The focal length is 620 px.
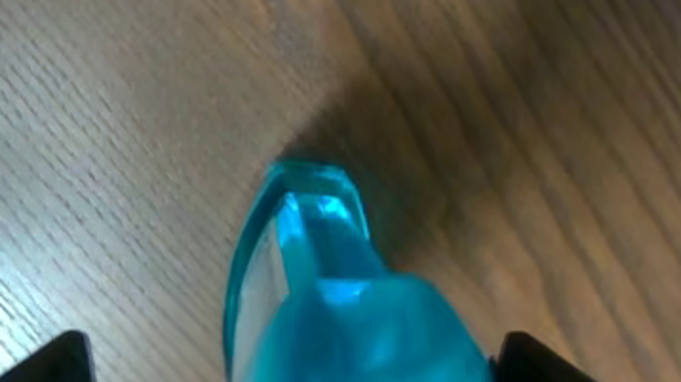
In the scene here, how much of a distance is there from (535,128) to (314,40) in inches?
2.99

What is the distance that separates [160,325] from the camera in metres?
0.195

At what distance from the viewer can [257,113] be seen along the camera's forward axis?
18.6 centimetres

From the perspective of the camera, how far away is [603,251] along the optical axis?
215 mm

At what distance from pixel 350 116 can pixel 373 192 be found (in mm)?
25

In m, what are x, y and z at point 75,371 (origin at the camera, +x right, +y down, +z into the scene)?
(-0.040, 0.027, 0.091)

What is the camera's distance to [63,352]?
0.284 feet

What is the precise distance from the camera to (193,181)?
18.7cm

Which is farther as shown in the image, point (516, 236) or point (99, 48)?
point (516, 236)

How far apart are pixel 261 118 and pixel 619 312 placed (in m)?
0.139

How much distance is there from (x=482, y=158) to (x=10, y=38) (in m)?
0.148

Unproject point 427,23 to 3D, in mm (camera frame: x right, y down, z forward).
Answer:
(26, -51, 189)

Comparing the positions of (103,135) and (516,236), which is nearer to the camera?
(103,135)

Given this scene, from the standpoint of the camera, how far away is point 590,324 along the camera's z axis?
0.722 feet

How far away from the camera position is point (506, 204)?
0.675ft

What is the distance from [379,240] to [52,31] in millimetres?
118

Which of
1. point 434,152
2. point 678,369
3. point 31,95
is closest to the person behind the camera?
point 31,95

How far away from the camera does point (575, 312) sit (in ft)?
0.716

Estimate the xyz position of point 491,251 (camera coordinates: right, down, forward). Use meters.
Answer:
(0.049, 0.019, 0.208)

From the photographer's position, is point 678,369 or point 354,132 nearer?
point 354,132

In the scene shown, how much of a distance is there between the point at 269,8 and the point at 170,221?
7.1 cm

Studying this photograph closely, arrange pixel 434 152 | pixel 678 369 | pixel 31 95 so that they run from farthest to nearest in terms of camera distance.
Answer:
1. pixel 678 369
2. pixel 434 152
3. pixel 31 95

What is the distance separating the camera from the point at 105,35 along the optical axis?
0.173 m
